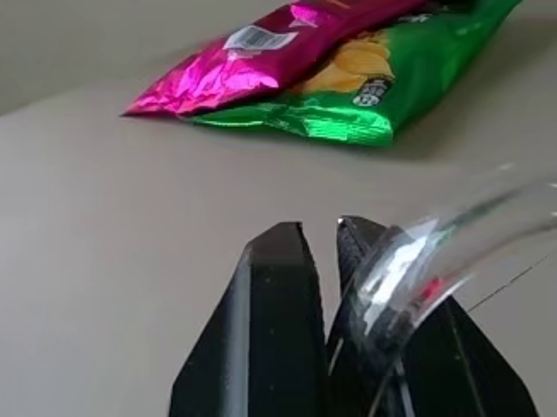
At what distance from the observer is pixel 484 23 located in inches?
14.75

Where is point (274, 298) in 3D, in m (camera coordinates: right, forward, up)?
(-0.001, 0.072, -0.009)

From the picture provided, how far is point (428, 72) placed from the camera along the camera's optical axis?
0.342m

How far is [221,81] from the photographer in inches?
14.25

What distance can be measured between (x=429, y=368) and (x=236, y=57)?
310 millimetres

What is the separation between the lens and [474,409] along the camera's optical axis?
64mm

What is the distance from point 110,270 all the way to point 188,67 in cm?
16.0

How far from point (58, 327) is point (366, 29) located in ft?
0.751

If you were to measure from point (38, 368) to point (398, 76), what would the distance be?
0.694ft

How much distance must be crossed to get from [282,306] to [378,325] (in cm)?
1.1

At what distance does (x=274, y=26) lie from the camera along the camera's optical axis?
0.369 metres

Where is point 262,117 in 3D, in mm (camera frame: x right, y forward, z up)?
(-9, 349, 47)

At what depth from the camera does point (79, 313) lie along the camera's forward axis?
0.251 metres

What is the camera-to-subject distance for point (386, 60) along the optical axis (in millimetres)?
338

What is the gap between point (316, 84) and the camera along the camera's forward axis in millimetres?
340

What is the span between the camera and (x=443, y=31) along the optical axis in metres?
0.360

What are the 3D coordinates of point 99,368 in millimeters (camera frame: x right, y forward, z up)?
(-60, 224, -53)
